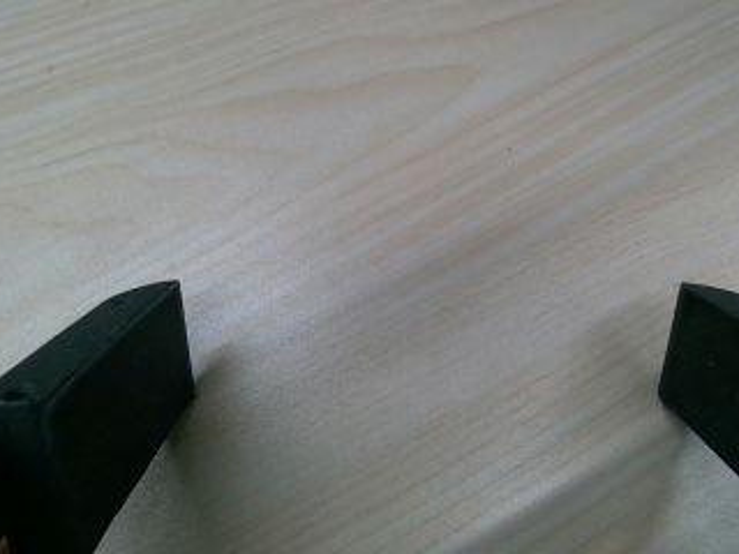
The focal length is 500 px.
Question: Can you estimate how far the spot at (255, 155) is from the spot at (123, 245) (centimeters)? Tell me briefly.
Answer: Straight-line distance, the spot at (123, 245) to the spot at (255, 155): 4.8 cm.

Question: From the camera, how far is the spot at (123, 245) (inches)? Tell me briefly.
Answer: The camera sees the spot at (123, 245) at a depth of 5.8 in.

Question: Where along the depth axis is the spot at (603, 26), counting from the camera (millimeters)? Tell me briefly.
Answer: The distance from the camera to the spot at (603, 26) is 183 mm.

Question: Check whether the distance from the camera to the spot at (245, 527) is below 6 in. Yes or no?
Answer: Yes

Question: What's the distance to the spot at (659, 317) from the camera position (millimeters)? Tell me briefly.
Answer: In this image, the depth of the spot at (659, 317) is roughly 134 mm.

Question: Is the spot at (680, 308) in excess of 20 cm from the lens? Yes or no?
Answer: No

